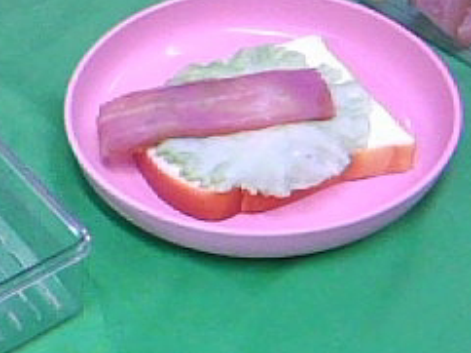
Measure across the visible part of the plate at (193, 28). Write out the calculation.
Physical size ≈ 20.7 cm
Edge pixels: (65, 121), (462, 121)
Size in pixels = 462 - 65 = 397 px
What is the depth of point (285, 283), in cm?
47.2
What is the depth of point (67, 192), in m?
0.52
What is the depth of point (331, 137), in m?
0.50
